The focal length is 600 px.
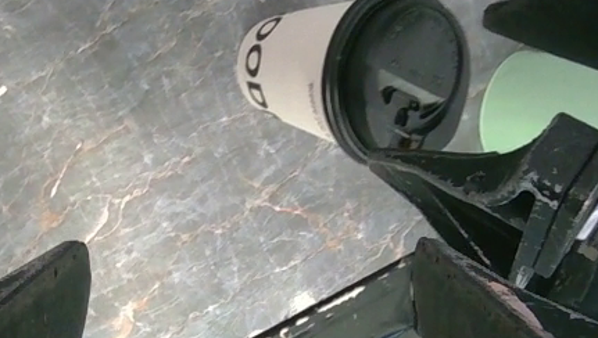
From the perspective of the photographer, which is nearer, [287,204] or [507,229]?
[507,229]

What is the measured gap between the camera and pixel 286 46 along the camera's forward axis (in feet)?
1.051

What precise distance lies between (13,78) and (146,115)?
75mm

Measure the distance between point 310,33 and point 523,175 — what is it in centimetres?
17.7

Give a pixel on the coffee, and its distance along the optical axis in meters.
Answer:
[353,68], 0.275 meters

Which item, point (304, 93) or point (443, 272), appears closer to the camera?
point (443, 272)

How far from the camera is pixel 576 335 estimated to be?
0.091 metres

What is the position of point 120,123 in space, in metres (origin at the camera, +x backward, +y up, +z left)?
(-0.331, 0.025, 0.101)

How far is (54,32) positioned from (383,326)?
0.346 m

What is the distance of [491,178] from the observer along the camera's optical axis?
0.183 metres

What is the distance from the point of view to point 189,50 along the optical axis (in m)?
0.347

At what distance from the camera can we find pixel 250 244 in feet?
1.322

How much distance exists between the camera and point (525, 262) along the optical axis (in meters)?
0.181

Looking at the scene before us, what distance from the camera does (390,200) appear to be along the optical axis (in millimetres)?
476

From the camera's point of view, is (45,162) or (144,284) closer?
(45,162)

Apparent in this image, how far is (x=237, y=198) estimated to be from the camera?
1.277 feet

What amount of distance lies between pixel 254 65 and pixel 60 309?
0.811 ft

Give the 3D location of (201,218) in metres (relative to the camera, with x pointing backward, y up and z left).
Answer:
(-0.375, -0.031, 0.062)
